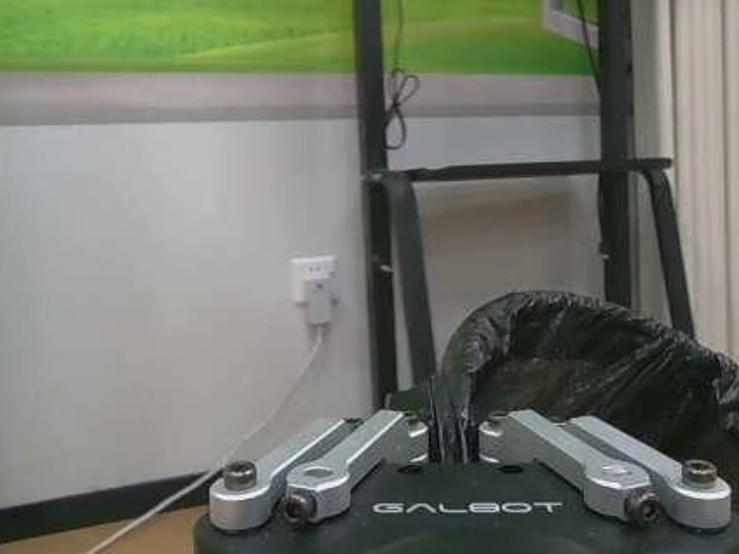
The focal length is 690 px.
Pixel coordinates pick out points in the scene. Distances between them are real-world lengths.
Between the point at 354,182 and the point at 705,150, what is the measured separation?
72.7cm

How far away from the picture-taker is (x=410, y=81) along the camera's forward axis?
4.321ft

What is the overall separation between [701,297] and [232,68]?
1.039 metres

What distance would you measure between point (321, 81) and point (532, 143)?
18.21 inches

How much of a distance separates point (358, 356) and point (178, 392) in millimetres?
335

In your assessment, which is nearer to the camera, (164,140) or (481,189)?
(164,140)

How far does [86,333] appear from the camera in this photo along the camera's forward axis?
47.28 inches

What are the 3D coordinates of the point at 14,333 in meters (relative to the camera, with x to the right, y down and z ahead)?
(-0.584, 0.092, 1.168)

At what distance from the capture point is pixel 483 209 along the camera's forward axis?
4.576 feet

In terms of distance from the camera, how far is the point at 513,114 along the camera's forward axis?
1.394 metres

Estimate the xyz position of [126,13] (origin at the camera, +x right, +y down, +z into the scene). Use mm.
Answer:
(-409, -445, 1158)

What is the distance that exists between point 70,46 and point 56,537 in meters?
0.820

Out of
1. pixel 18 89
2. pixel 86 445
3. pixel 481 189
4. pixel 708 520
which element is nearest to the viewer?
pixel 708 520

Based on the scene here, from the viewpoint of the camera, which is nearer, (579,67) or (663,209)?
(663,209)

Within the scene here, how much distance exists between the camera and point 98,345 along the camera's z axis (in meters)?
1.209

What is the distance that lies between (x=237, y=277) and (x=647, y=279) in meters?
0.845

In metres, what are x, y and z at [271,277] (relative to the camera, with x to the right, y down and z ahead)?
(-0.180, 0.001, 1.282)

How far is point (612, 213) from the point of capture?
4.467ft

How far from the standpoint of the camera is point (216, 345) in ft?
4.158

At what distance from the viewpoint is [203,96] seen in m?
1.210

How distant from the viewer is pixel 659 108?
4.393 ft

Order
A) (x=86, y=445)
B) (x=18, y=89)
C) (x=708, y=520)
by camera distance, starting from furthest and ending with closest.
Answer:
(x=86, y=445) → (x=18, y=89) → (x=708, y=520)
